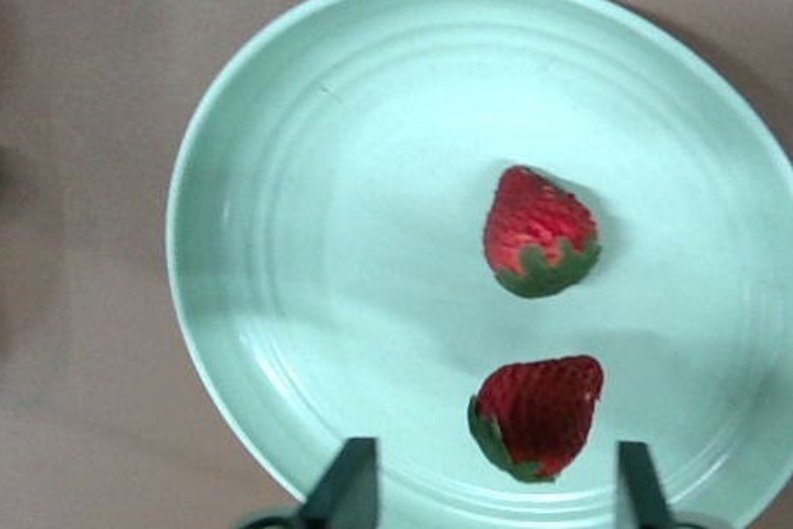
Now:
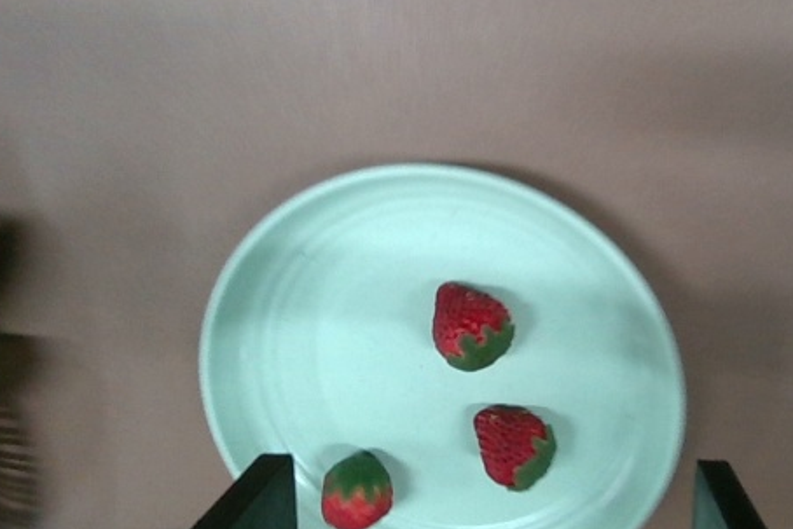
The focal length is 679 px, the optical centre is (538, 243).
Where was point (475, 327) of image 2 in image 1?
[548, 237]
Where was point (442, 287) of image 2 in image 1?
[510, 171]
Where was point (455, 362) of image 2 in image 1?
[507, 280]
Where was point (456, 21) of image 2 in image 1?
out of view
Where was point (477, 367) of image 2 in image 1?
[537, 294]
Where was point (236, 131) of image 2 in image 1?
out of view
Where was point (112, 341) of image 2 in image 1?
[75, 165]
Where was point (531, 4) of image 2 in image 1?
out of view
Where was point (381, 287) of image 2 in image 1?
[424, 156]
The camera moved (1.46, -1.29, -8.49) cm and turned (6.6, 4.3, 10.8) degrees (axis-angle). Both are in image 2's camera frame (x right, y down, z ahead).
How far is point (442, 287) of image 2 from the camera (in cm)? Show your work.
Match in image 1: (510, 171)
Lens distortion: small
Without the rotation = (510, 171) rotated by (-6.6, -4.3, -10.8) degrees = (454, 260)
Disparity in y = 260 - 287 = -27 px
Pixels from centre = 260 - 243 = 17 px
Depth = (focal length * move down - pixels from centre * move ahead) / disparity = (679 * (-1.29) - 17 * (-8.49)) / (-27) = (-875.91 - (-144.33)) / (-27) = -731.58 / (-27) = 27.1 cm
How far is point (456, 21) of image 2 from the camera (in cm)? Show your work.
Match in image 1: out of view, so can't triangulate
Estimated depth ≈ 25.6 cm
